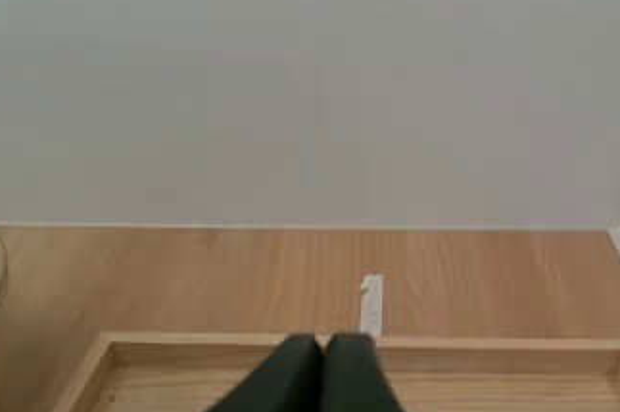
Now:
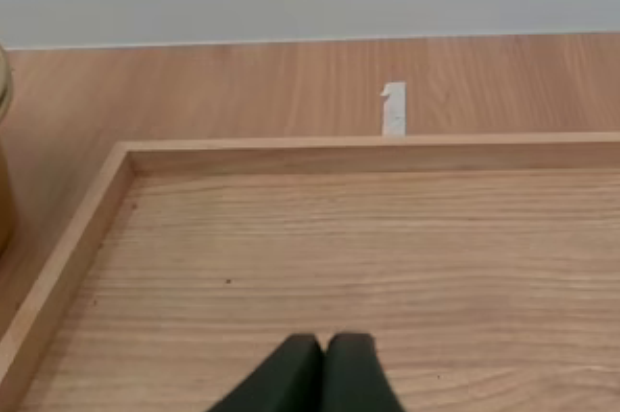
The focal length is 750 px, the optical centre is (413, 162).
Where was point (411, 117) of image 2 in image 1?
[388, 314]
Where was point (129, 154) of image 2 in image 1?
[112, 345]
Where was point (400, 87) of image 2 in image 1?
[378, 280]
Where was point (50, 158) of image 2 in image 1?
[31, 341]
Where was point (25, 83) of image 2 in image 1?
[15, 262]
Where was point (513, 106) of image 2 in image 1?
[486, 305]
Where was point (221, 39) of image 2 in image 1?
[209, 223]
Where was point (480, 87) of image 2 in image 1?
[455, 283]
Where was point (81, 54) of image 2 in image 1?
[71, 232]
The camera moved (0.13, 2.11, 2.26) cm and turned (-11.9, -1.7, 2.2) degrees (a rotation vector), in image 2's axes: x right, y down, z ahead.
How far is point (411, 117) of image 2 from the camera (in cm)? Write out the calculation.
Match in image 1: (388, 314)
Lens distortion: small
Corrected for the turn = (388, 314) rotated by (11.9, 1.7, -2.2) degrees = (413, 157)
Shift in y = 157 − 117 = 40 px
Pixels from centre = 157 − 162 = -5 px
Depth = (focal length × move down − pixels from centre × move ahead) ÷ shift = (750 × 2.11 − (-5) × 2.26) ÷ 40 = (1582.5 − (-11.3)) ÷ 40 = 1593.8 ÷ 40 = 39.8 cm
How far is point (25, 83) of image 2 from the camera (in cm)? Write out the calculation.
Match in image 1: (15, 262)
Lens distortion: small
Corrected for the turn = (15, 262) rotated by (11.9, 1.7, -2.2) degrees = (47, 120)
Shift in y = 120 − 83 = 37 px
Pixels from centre = 120 − 162 = -42 px
Depth = (focal length × move down − pixels from centre × move ahead) ÷ shift = (750 × 2.11 − (-42) × 2.26) ÷ 37 = (1582.5 − (-94.92)) ÷ 37 = 1677.42 ÷ 37 = 45.3 cm
